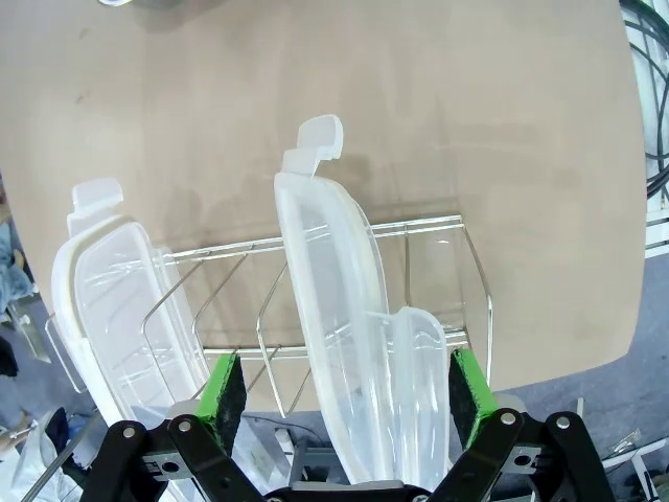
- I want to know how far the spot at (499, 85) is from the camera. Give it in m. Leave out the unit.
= 0.208
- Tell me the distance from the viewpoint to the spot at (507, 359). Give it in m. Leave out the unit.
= 0.277
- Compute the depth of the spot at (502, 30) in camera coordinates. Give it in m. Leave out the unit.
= 0.194
